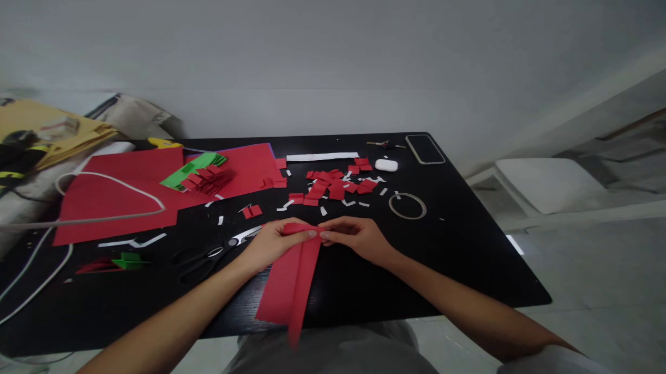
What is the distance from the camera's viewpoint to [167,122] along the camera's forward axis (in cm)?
61.6

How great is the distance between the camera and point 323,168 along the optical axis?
473 mm

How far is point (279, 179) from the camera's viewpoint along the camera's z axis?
0.436 meters

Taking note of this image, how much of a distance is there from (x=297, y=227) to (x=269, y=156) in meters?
0.299

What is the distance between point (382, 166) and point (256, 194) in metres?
0.342

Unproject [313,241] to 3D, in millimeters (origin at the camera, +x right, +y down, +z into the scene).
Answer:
(-34, 125, 301)

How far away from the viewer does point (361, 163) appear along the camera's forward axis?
0.488m

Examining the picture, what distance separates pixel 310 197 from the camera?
0.412 metres

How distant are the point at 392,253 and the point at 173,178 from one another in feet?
1.731

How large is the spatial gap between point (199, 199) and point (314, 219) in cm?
27.9

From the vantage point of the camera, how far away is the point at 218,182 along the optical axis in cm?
39.2

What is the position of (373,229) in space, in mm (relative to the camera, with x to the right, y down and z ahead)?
(69, 98, 304)

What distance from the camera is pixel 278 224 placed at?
302 millimetres

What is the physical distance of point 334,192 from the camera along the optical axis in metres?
0.424

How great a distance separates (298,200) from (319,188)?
0.063 meters

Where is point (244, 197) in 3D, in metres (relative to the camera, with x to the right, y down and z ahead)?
(-0.214, 0.034, 0.404)

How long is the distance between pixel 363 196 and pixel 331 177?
0.104 meters

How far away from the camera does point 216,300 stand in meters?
0.238
